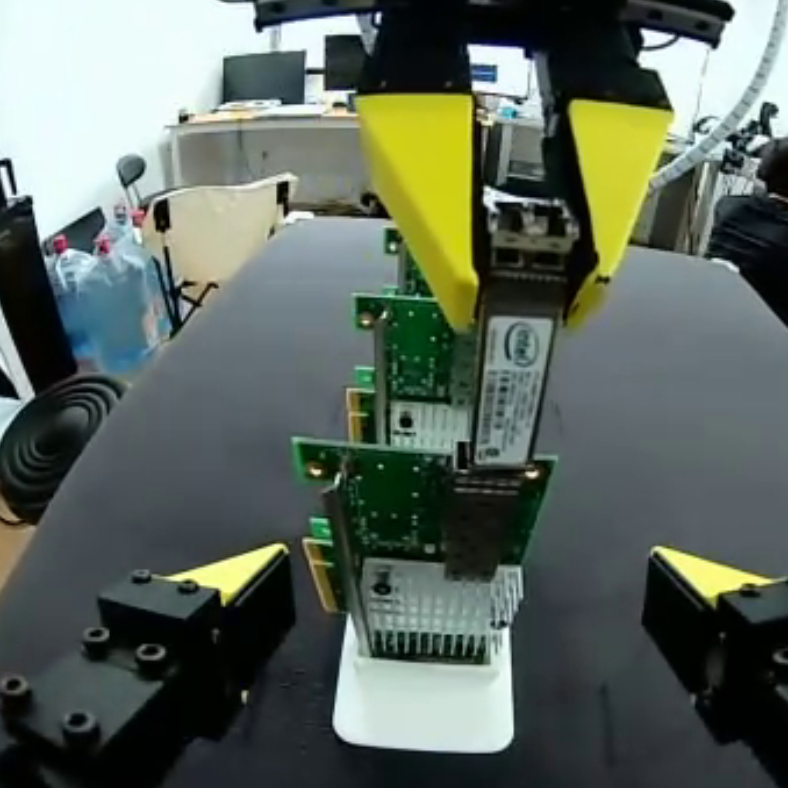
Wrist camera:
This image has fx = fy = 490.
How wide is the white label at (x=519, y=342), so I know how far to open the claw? 0.4 in
